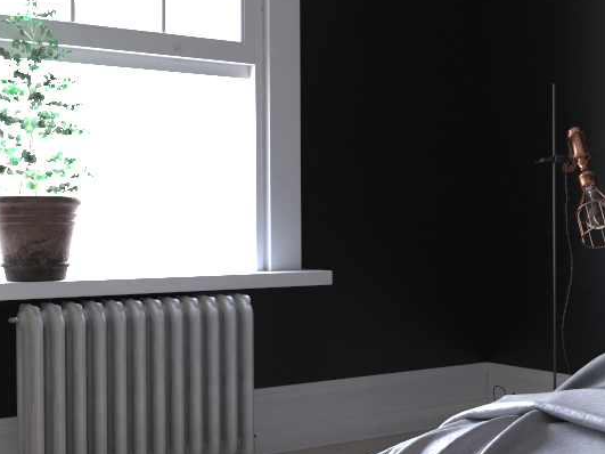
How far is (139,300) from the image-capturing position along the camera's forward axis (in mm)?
4436

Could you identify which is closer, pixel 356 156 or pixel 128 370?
pixel 128 370

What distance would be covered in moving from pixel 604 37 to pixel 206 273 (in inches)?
92.8

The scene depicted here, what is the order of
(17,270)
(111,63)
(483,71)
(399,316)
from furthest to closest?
(483,71)
(399,316)
(111,63)
(17,270)

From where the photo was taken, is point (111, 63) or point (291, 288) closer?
point (111, 63)

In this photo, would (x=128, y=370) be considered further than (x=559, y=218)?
No

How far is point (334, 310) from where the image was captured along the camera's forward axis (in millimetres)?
5245

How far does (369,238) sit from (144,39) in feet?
5.33

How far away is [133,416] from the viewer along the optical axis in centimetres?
429

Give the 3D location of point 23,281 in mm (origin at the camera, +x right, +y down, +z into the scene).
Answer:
(-1118, 218, 4086)

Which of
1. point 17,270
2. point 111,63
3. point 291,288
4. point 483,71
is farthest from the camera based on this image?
point 483,71

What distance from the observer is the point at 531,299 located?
5561mm

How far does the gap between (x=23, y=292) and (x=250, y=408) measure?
113 cm

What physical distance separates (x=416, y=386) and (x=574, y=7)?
7.21 feet

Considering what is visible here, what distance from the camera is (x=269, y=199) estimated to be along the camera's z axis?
4867 millimetres

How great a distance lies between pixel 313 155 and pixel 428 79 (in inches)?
35.4

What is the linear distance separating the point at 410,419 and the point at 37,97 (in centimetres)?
269

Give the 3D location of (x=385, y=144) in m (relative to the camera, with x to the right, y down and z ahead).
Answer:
(0.45, -0.44, 5.43)

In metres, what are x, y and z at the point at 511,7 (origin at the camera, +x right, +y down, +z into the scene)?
(1.18, -1.24, 5.69)

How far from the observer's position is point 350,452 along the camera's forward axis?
501 cm

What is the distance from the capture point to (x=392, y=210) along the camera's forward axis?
5.46m

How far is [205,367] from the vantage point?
14.7ft

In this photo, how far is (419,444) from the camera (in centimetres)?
237
